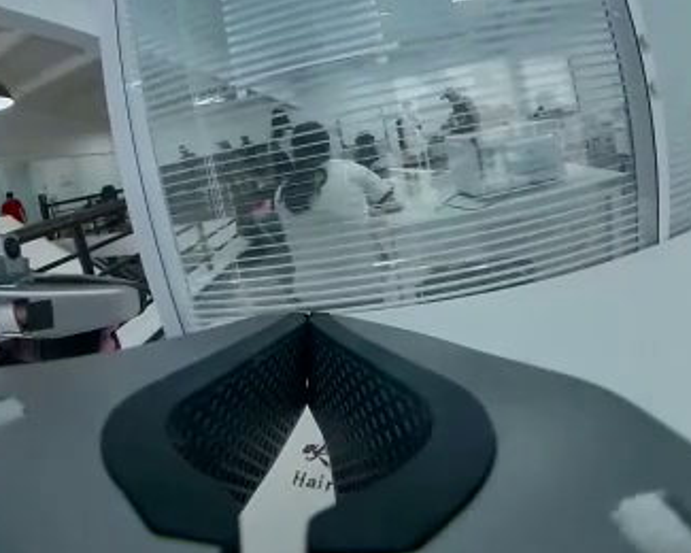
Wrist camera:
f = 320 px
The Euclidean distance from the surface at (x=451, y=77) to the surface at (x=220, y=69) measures 43.5 centimeters.
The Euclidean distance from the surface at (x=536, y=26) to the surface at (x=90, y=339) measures 75.1 centimeters.
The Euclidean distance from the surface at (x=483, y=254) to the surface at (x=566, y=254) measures 17.4 centimeters.
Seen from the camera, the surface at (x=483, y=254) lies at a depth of 59.6 centimeters.
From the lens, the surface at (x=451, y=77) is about 47.5 centimeters away.
